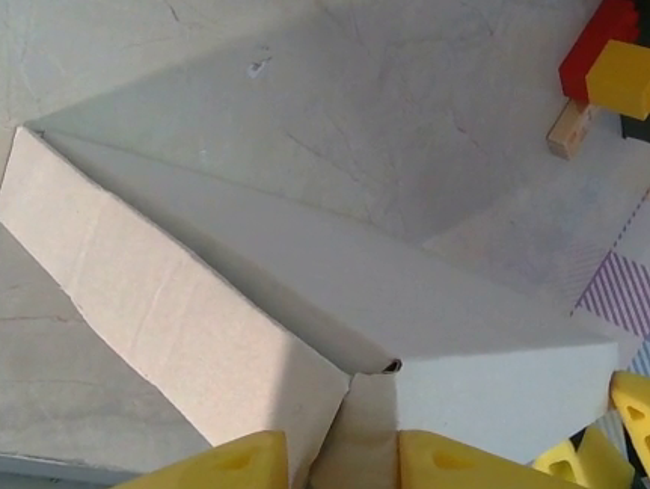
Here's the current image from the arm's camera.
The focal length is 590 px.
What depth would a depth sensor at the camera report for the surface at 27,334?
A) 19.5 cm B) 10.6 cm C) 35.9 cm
A
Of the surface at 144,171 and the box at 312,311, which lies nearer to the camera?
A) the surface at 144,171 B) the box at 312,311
B
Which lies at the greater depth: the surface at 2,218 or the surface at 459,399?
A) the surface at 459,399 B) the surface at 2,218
B
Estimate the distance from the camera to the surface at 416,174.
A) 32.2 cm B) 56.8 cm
A
